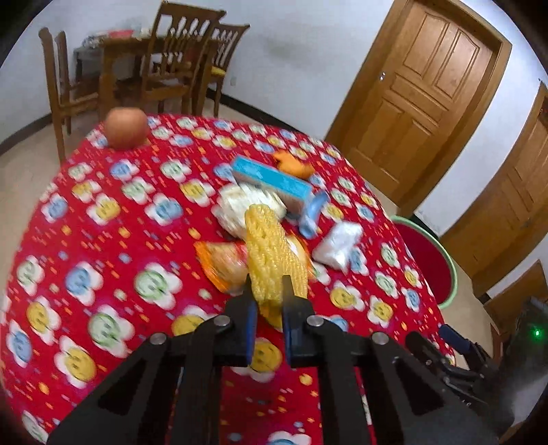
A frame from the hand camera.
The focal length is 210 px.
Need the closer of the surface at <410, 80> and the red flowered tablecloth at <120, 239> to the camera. The red flowered tablecloth at <120, 239>
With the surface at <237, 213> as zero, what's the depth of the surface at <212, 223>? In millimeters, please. ~32 mm
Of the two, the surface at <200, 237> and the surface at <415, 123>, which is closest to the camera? The surface at <200, 237>
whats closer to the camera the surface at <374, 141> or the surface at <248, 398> The surface at <248, 398>
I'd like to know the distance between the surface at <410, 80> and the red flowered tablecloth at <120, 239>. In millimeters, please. ~1997 mm
